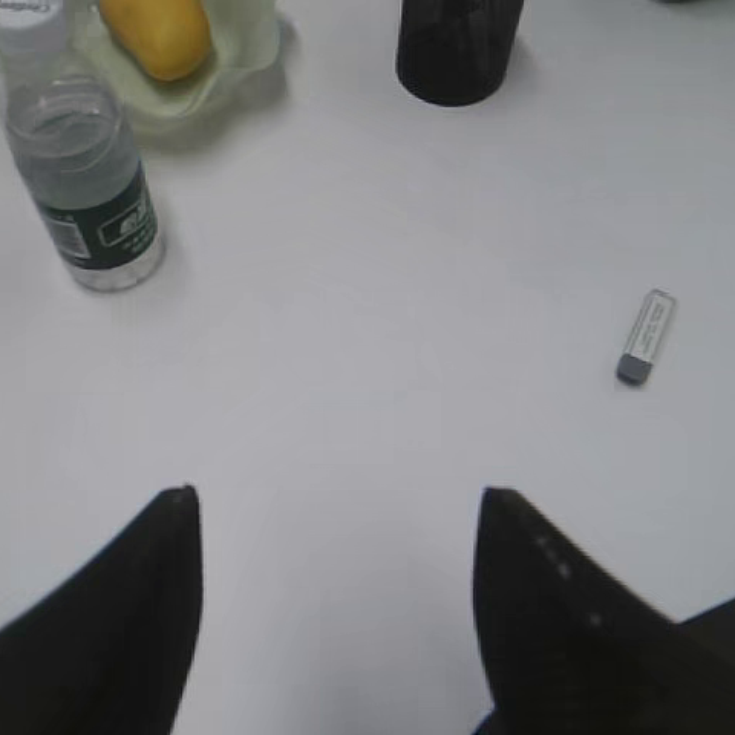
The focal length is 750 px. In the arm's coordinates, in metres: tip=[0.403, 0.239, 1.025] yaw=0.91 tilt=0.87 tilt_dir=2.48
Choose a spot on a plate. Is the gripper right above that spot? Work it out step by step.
Plate: pixel (231, 75)
Spot straight below the gripper: (323, 684)
Offset right in the image ≈ -0.061 m
Offset up in the image ≈ 0.346 m
Image right, in the arm's axes = (cos(yaw), sin(yaw)) = (cos(0.91), sin(0.91)) = (0.614, 0.790)
Image up, in the arm's axes = (-sin(yaw), cos(yaw)) = (-0.790, 0.614)
Move = offset right * image right + offset up * image up = -0.061 * (0.614, 0.790) + 0.346 * (-0.790, 0.614) = (-0.311, 0.164) m
New position = tip + move = (0.403, 0.239) + (-0.311, 0.164) = (0.092, 0.403) m
Distance to move = sqrt((-0.311)^2 + 0.164^2) = 0.352 m
Lined up (within 0.02 m)? 0.352 >= 0.02, so no
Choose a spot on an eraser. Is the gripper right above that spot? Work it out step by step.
Eraser: pixel (646, 334)
Spot straight below the gripper: (323, 684)
Offset right in the image ≈ 0.175 m
Offset up in the image ≈ 0.176 m
Image right, in the arm's axes = (cos(yaw), sin(yaw)) = (cos(0.91), sin(0.91)) = (0.614, 0.790)
Image up, in the arm's axes = (-sin(yaw), cos(yaw)) = (-0.790, 0.614)
Move = offset right * image right + offset up * image up = 0.175 * (0.614, 0.790) + 0.176 * (-0.790, 0.614) = (-0.032, 0.246) m
New position = tip + move = (0.403, 0.239) + (-0.032, 0.246) = (0.371, 0.485) m
Distance to move = sqrt((-0.032)^2 + 0.246^2) = 0.248 m
Lined up (within 0.02 m)? 0.248 >= 0.02, so no
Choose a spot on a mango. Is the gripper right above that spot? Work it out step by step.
Mango: pixel (155, 34)
Spot straight below the gripper: (323, 684)
Offset right in the image ≈ -0.112 m
Offset up in the image ≈ 0.377 m
Image right, in the arm's axes = (cos(yaw), sin(yaw)) = (cos(0.91), sin(0.91)) = (0.614, 0.790)
Image up, in the arm's axes = (-sin(yaw), cos(yaw)) = (-0.790, 0.614)
Move = offset right * image right + offset up * image up = -0.112 * (0.614, 0.790) + 0.377 * (-0.790, 0.614) = (-0.367, 0.143) m
New position = tip + move = (0.403, 0.239) + (-0.367, 0.143) = (0.036, 0.382) m
Distance to move = sqrt((-0.367)^2 + 0.143^2) = 0.394 m
Lined up (within 0.02 m)? 0.394 >= 0.02, so no
